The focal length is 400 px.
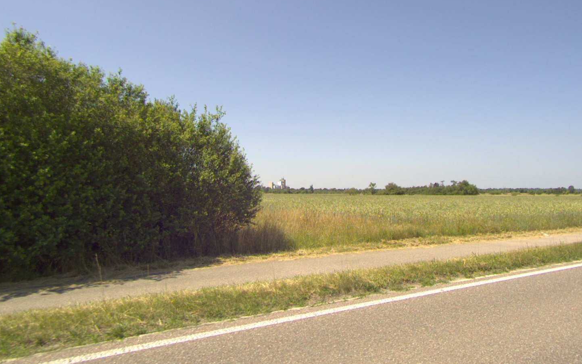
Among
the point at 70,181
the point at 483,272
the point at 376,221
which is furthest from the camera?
the point at 376,221

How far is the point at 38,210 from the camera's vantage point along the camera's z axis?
8269 millimetres

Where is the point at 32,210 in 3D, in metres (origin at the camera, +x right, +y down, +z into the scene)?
(-5.57, 0.58, 8.25)

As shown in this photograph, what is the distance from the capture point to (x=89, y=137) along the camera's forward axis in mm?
9182

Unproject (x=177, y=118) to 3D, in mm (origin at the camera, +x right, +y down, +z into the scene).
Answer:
(-3579, -1935, 12305)

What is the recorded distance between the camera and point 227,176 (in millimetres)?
11730

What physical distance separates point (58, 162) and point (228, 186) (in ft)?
15.6

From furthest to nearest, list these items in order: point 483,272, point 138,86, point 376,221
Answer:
1. point 376,221
2. point 138,86
3. point 483,272

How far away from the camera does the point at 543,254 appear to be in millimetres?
8543

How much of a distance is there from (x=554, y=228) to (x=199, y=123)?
17696mm

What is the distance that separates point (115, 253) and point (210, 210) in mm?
2992

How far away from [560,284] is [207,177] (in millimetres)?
8327

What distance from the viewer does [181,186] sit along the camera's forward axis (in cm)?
1160

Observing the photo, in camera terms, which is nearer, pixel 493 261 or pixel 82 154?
pixel 493 261

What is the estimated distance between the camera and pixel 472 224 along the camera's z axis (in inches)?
728

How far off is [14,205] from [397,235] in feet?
41.1

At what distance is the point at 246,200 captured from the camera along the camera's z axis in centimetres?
1244

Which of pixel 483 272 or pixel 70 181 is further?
pixel 70 181

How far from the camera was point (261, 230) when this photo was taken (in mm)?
12454

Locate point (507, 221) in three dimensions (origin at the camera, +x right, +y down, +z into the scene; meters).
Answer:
(10.68, 1.87, 20.31)

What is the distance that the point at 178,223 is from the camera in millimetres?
10735

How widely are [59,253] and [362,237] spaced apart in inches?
387
